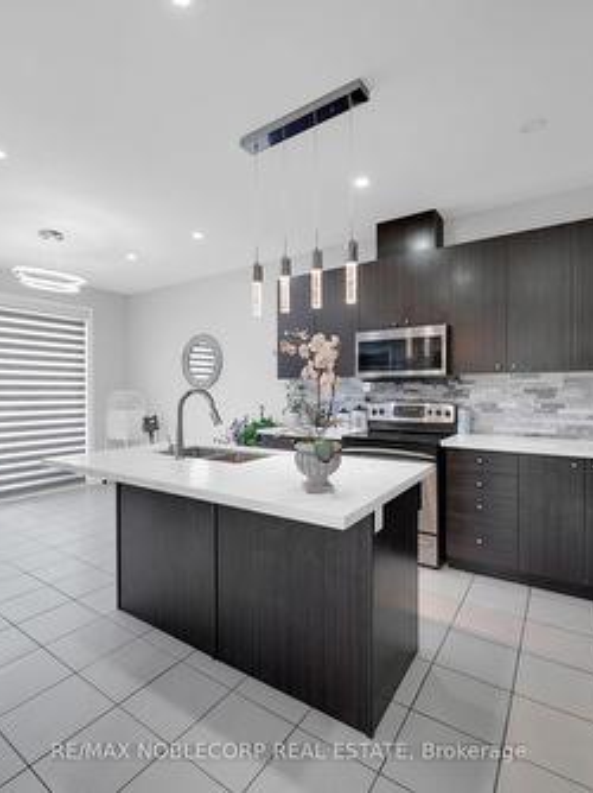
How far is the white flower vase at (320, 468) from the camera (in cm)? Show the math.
Edge pixels: (319, 437), (319, 493)
True size ≈ 22.4 cm
Size in the image = 493 - 437 = 56 px
Focal length ≈ 430 px
Depth = focal length · true size / size in the image = 430 · 22.4 / 56 = 172.0 cm
